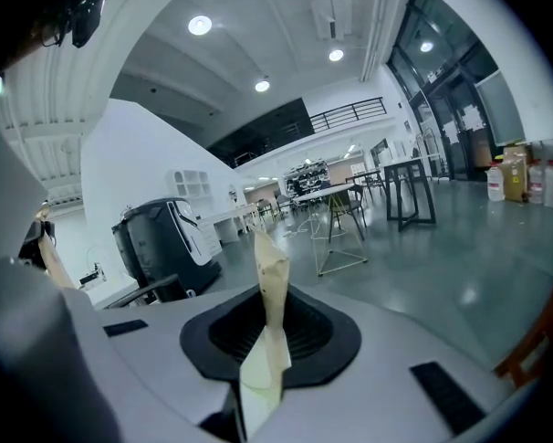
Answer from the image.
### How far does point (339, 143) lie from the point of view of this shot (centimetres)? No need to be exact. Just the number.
537

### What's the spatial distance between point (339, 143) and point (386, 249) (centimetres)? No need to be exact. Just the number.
600

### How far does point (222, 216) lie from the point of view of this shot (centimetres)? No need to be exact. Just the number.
292

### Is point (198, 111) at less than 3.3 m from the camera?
No

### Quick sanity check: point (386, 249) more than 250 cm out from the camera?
No

